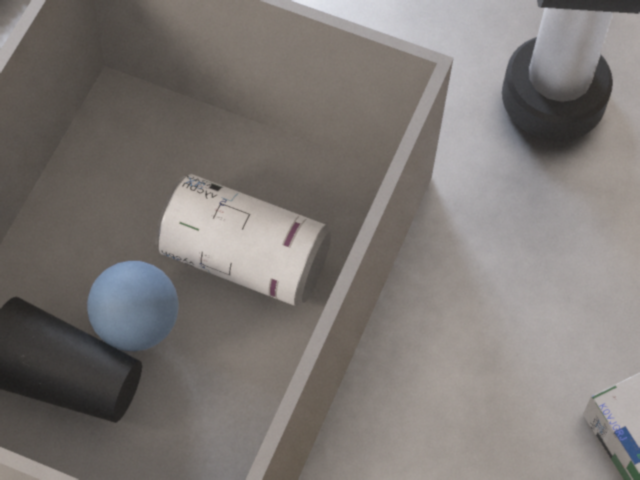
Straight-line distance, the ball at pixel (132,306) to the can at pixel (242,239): 4.0 inches.
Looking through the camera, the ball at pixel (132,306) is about 44.3 inches away.
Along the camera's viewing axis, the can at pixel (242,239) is 46.1 inches out.
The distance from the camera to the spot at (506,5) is 53.7 inches.
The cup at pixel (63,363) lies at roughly 44.1 inches from the camera.
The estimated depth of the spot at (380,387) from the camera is 46.8 inches.
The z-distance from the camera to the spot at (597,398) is 45.3 inches.
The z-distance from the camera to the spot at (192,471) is 45.3 inches.
